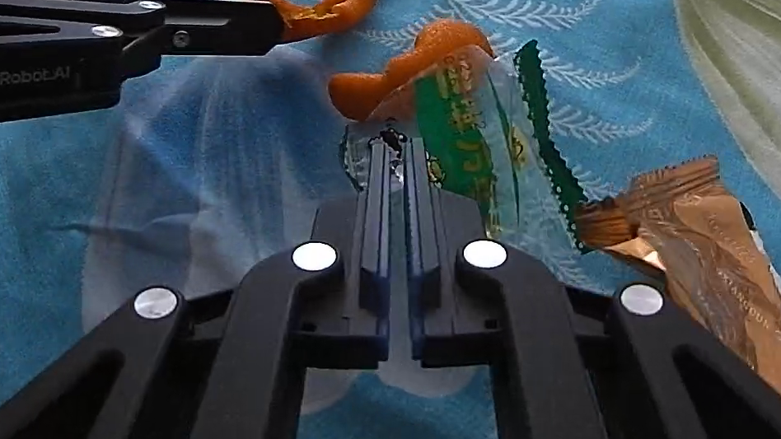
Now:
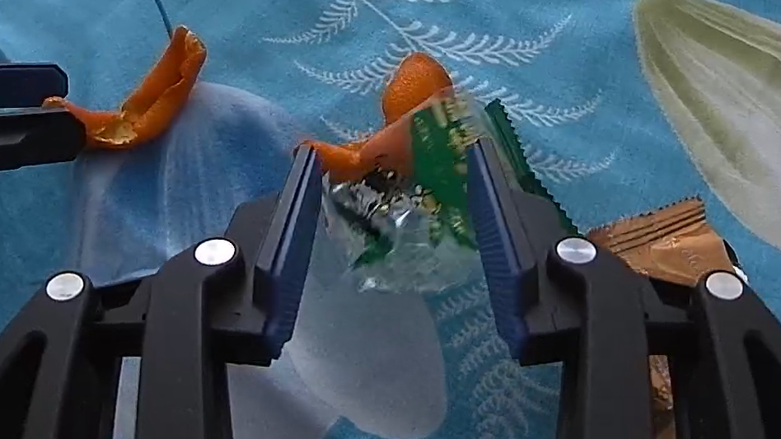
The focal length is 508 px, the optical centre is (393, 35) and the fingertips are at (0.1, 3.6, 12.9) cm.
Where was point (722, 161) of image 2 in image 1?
[759, 133]
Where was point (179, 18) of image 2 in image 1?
out of view
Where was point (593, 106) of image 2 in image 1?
[632, 72]
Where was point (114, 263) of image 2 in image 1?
[146, 206]
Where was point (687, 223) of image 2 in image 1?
[705, 181]
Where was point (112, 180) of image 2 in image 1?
[149, 126]
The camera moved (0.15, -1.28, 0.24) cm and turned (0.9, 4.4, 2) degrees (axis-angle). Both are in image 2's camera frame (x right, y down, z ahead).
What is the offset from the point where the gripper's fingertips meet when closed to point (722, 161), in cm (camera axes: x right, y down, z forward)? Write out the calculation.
In image 1: (759, 133)
Lens distortion: too large to triangulate
Depth by eye ≈ 15.2 cm
Right of the camera ≈ 12.0 cm
Down from the camera ≈ 4.6 cm
Offset = (right, down, depth) - fingertips = (12.0, 4.6, 15.2) - (0.1, 3.6, 12.9) = (11.9, 1.0, 2.3) cm
If I closed now, would that point be between the fingertips? no
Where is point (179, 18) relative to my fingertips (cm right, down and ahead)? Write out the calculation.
In image 1: out of view, so can't triangulate
Depth by eye ≈ 22.3 cm
Right of the camera ≈ -10.0 cm
Down from the camera ≈ -0.8 cm
Offset = (right, down, depth) - fingertips = (-10.0, -0.8, 22.3) - (0.1, 3.6, 12.9) = (-10.1, -4.4, 9.4) cm
If I closed now, would that point be between the fingertips? no
